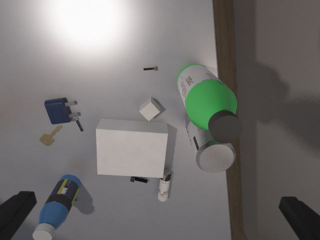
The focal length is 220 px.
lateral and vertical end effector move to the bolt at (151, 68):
left: 0.016 m, then up: 0.010 m
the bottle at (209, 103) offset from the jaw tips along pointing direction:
0.142 m
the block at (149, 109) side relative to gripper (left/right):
left
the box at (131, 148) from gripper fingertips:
0.286 m
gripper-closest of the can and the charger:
the can
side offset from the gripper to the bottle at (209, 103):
right: 0.052 m
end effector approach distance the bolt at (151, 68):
0.290 m
